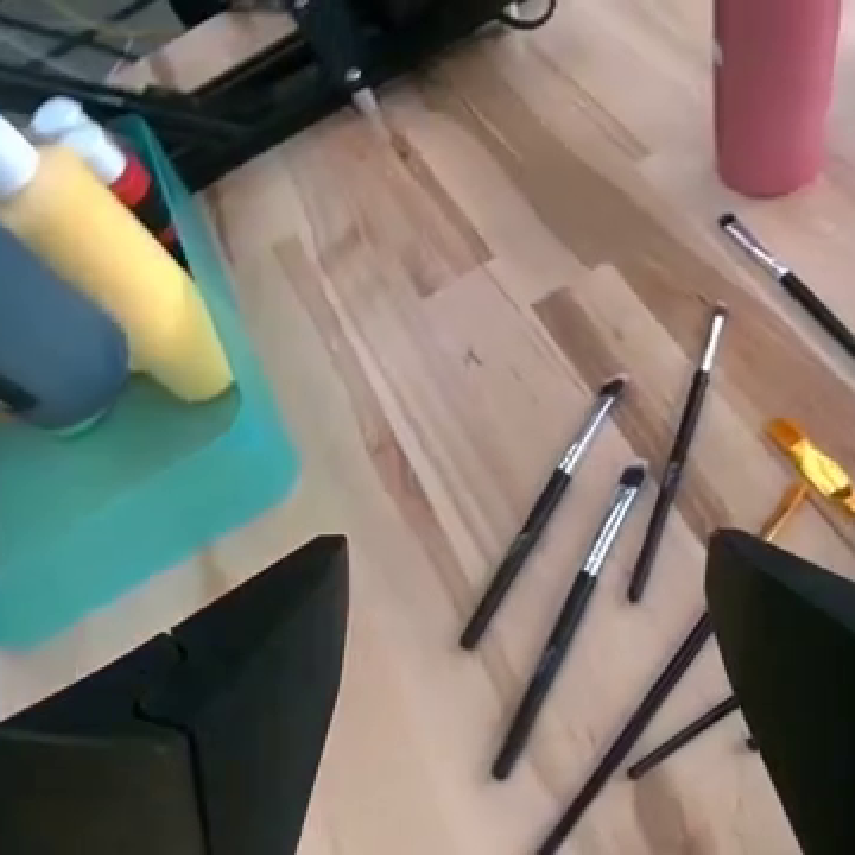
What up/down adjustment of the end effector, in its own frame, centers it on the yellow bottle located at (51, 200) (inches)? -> 1.3 in up
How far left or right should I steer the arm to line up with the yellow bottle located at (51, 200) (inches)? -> 6.9 in to the left
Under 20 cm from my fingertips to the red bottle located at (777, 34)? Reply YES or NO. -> NO
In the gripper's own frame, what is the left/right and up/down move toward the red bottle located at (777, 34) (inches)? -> 4.3 in to the right, 3.7 in up
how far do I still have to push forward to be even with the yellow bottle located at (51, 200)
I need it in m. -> 0.217 m
